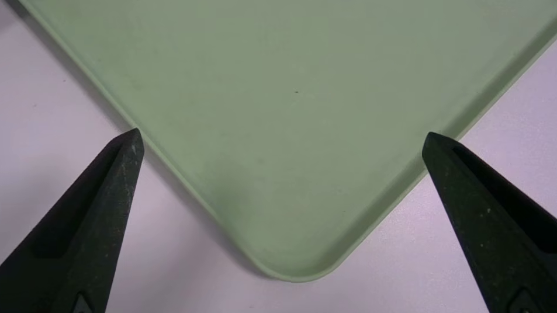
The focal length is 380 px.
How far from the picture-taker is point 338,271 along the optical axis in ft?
0.738

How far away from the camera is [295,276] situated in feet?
0.706

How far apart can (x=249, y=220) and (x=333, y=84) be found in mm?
99

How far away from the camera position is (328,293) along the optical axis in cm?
22.2

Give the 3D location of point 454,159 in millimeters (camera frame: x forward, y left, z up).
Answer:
(107, -48, -1)

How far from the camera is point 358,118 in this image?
0.239m

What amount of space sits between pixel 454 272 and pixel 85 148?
0.233m

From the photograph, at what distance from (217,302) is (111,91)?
0.135 meters

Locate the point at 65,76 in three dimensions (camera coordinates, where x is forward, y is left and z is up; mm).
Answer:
(210, 124, 47)

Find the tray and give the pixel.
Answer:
[289, 60]

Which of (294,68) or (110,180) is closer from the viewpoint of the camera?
(110,180)

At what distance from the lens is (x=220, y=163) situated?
0.219m

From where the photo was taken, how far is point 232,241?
0.216m

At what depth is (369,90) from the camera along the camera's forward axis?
243 mm

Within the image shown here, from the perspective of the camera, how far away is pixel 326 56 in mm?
241

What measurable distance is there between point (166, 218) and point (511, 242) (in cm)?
17.0

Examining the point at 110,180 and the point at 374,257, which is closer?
the point at 110,180

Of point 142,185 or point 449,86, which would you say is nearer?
point 142,185
